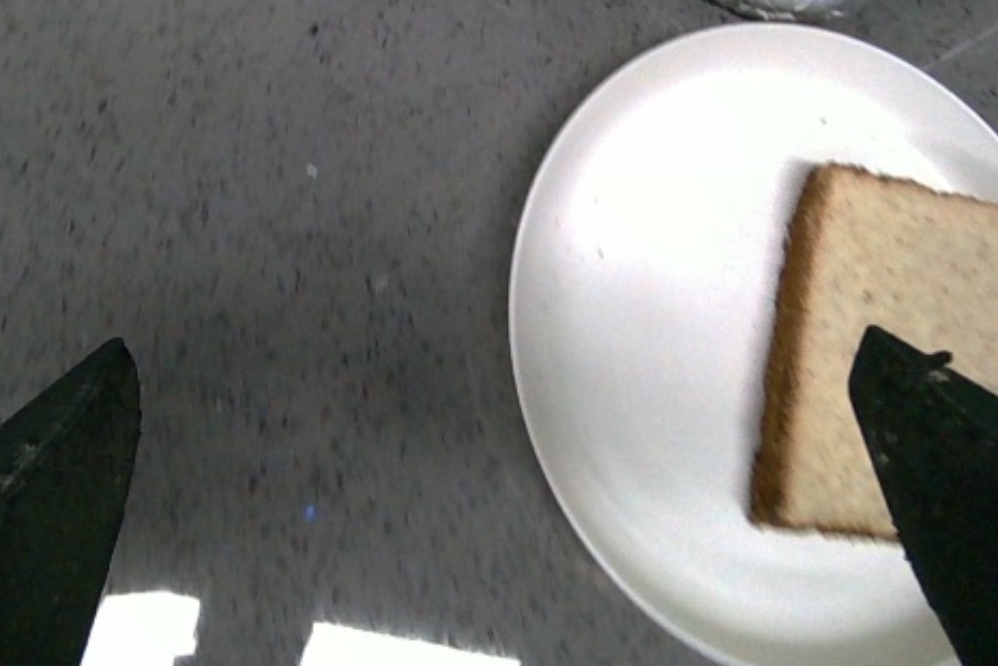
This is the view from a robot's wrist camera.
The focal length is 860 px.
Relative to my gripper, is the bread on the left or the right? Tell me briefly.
Hmm, right.

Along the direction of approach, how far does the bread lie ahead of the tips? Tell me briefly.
Around 125 mm to go.

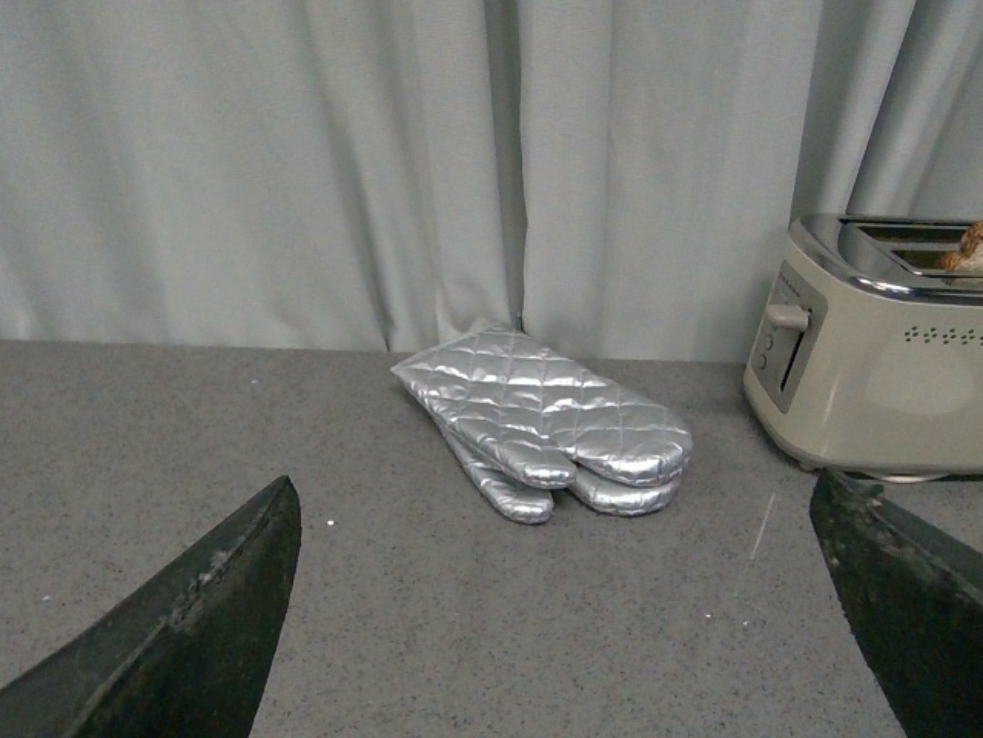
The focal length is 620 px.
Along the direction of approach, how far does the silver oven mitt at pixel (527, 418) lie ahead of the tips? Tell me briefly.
Around 368 mm to go.

